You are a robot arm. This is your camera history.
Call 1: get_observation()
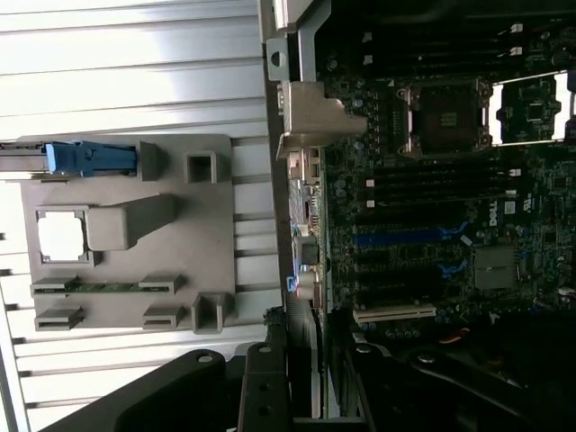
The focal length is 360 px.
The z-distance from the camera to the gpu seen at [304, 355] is 13.0 centimeters.
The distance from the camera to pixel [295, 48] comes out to 21.5 centimeters.
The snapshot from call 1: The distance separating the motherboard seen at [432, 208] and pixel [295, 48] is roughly 23.0 centimeters.
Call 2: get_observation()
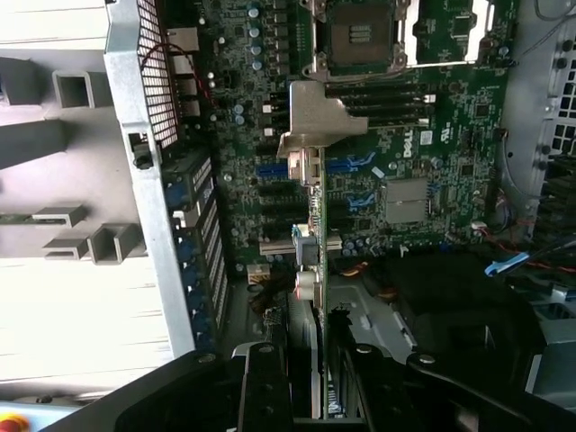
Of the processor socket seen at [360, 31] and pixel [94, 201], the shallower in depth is the processor socket seen at [360, 31].
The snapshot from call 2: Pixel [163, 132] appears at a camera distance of 26.2 centimeters.
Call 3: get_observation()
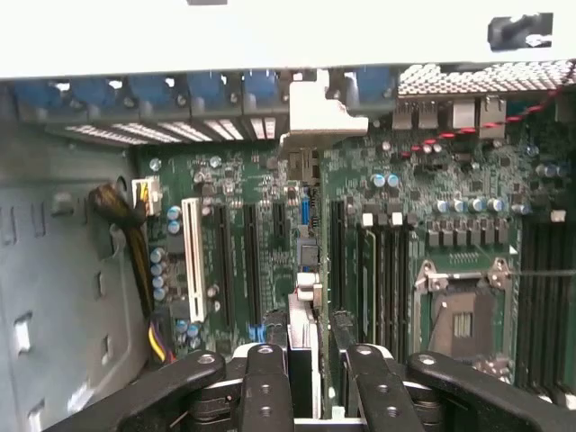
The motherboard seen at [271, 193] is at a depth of 25.2 centimeters.
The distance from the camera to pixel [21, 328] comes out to 13.5 centimeters.
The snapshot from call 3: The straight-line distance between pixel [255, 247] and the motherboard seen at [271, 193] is 4.0 centimeters.
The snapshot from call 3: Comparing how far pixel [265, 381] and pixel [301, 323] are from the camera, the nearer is pixel [265, 381].
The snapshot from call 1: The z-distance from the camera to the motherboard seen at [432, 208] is 36.7 centimeters.
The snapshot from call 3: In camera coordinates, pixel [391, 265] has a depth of 25.7 centimeters.
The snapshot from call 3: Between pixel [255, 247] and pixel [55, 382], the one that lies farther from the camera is pixel [255, 247].
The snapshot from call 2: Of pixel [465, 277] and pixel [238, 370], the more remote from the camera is pixel [465, 277].
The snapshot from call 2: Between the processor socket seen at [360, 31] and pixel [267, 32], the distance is 8.1 centimeters.
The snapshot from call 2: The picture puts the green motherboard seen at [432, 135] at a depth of 34.7 centimeters.
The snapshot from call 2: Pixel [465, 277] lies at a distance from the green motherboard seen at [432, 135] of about 14.0 centimeters.
